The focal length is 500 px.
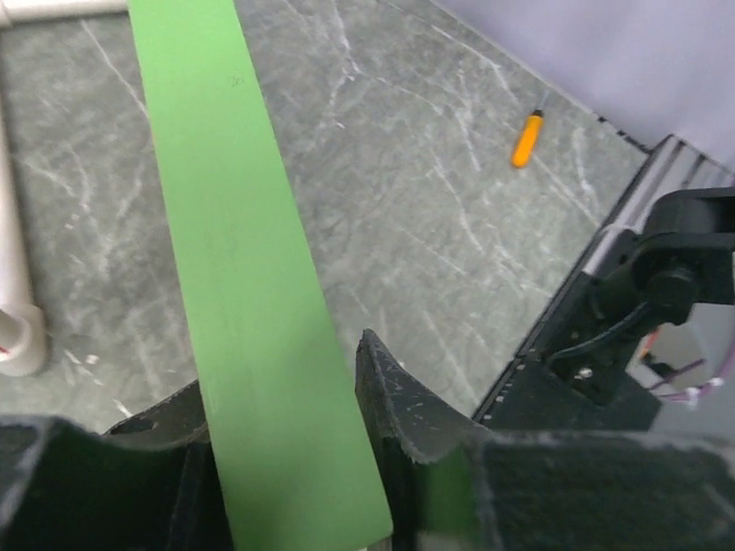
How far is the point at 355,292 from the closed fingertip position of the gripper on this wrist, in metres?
0.29

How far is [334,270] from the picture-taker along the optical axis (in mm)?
448

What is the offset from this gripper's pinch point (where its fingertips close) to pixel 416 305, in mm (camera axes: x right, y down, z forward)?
(57, 9, 303)

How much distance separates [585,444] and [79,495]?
1.50 inches

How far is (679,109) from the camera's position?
2.030 ft

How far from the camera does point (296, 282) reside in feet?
0.29

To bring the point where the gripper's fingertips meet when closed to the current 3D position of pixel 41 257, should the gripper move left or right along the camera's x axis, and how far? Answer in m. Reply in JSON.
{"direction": "left", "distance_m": 0.254}

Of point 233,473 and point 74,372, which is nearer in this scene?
point 233,473

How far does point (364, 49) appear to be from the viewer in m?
0.59

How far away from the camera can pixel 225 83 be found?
10.8 cm

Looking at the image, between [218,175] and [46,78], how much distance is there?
0.50 meters

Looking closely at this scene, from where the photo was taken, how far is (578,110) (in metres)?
0.63

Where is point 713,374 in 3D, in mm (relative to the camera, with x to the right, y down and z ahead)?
(333, 96, 489)

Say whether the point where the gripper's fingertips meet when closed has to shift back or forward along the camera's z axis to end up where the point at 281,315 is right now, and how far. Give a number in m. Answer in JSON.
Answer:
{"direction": "back", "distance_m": 0.061}

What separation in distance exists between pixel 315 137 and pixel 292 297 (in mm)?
449

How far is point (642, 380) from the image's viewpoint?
47.4 centimetres

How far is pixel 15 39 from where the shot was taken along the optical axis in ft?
1.57

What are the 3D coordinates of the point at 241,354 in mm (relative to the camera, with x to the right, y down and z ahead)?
(-22, 14, 85)

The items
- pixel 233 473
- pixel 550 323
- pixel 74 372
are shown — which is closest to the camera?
pixel 233 473

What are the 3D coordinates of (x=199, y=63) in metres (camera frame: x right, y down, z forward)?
(-0.038, -0.048, 0.110)

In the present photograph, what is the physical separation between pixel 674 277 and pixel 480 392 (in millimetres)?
172

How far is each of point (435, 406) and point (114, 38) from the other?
0.57 meters

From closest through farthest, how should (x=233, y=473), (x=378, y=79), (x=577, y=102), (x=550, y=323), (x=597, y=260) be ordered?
1. (x=233, y=473)
2. (x=550, y=323)
3. (x=597, y=260)
4. (x=378, y=79)
5. (x=577, y=102)

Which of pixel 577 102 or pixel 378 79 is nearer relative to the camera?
pixel 378 79

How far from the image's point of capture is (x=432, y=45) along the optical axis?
619 mm

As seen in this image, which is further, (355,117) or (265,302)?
(355,117)

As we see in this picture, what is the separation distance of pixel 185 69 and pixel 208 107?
0.01m
